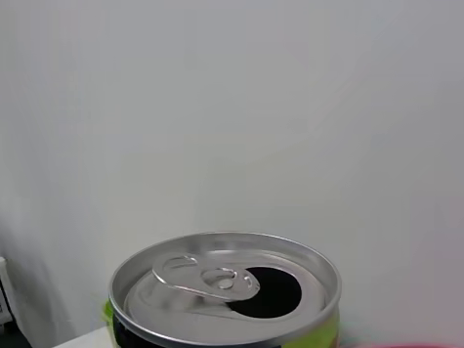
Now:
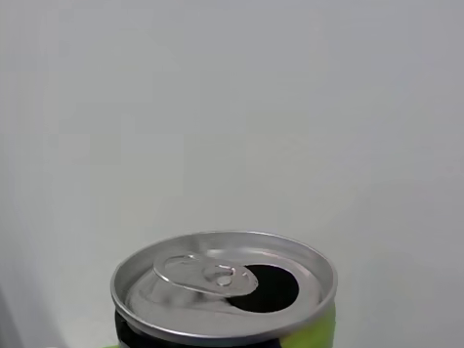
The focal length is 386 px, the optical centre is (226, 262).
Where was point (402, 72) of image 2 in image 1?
[290, 98]
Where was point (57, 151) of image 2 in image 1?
[122, 167]
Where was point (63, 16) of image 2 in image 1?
[130, 84]
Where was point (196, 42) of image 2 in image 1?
[207, 93]
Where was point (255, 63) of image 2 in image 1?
[234, 100]
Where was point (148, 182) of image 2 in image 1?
[184, 173]
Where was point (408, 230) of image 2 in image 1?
[304, 165]
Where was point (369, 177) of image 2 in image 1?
[286, 144]
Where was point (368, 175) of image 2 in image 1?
[285, 144]
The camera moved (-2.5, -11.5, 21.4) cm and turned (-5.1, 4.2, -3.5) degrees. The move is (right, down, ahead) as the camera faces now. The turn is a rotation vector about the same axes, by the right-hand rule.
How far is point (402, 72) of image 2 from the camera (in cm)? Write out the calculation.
In image 1: (290, 98)
Lens distortion: small
Corrected for the turn = (290, 98) rotated by (5.1, -4.2, 3.5) degrees = (275, 61)
Disparity in x = 275 − 402 = -127 px
Pixels from centre = 275 − 226 = 49 px
Depth = (focal length × move right − pixels from centre × move ahead) ÷ disparity = (386 × (-2.5) − 49 × 21.4) ÷ (-127) = (-965 − 1048.6) ÷ (-127) = -2013.6 ÷ (-127) = 15.9 cm
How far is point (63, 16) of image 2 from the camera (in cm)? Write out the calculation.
In image 1: (130, 84)
Lens distortion: too large to triangulate
Estimated depth ≈ 35.3 cm
